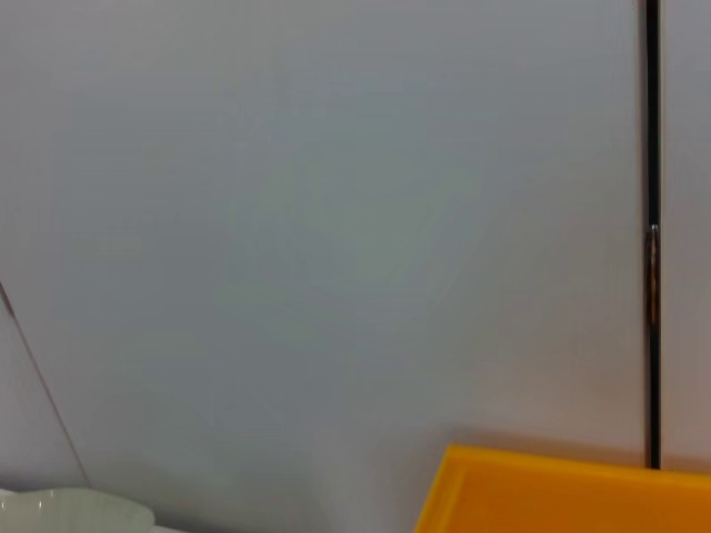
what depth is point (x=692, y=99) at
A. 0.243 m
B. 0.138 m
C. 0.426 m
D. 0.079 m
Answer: A
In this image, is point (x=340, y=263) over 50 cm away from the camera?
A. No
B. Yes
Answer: A
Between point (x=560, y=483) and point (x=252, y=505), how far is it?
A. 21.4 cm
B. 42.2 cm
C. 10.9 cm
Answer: A
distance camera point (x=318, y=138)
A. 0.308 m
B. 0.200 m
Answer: A
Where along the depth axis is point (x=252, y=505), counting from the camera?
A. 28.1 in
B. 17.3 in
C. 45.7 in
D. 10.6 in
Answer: B
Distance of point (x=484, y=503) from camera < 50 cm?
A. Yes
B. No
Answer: A
